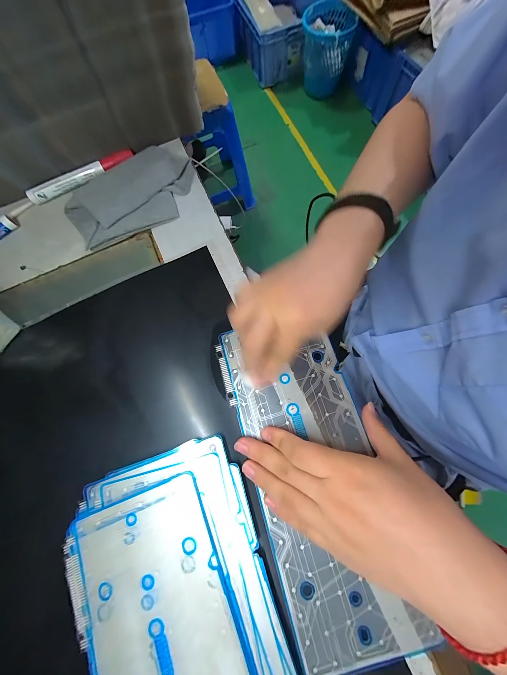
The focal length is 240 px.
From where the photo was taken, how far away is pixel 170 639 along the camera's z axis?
0.178 metres

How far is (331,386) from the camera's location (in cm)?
22.9

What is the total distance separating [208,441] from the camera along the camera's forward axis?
21.6 centimetres

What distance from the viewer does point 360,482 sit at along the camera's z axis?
161 millimetres

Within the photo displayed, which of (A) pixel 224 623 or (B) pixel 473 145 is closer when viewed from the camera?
(A) pixel 224 623

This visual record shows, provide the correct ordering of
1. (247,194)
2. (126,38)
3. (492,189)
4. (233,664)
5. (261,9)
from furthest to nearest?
(261,9), (247,194), (126,38), (492,189), (233,664)

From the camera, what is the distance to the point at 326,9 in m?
1.487

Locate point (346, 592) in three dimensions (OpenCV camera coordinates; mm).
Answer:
(74, 203, 189)

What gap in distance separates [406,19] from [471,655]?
7.151ft

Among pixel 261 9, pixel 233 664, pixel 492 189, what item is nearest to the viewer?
pixel 233 664

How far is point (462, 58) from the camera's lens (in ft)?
0.650

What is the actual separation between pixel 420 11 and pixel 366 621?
224.1 cm

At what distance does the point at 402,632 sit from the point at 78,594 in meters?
0.254

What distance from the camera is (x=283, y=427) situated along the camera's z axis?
0.723 feet

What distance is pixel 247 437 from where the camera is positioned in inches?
8.52

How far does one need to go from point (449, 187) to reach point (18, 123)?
1.437ft

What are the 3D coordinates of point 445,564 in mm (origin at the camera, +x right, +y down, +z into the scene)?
(111, 131, 137)

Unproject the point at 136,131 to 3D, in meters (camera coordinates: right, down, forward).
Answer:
(-0.146, -0.257, 0.294)

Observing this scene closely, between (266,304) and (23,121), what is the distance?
31.9 centimetres

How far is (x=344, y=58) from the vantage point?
1558 mm

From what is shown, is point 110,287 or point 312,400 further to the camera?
point 110,287

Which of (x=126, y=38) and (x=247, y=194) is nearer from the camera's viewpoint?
(x=126, y=38)

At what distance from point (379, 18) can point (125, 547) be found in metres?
2.159
